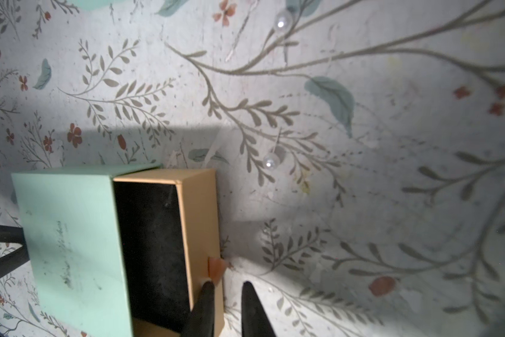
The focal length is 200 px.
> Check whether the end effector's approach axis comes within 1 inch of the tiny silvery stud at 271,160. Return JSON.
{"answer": false}
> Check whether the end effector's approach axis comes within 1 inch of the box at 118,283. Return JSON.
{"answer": false}
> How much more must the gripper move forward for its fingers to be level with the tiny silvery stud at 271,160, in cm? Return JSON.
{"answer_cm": 2.5}
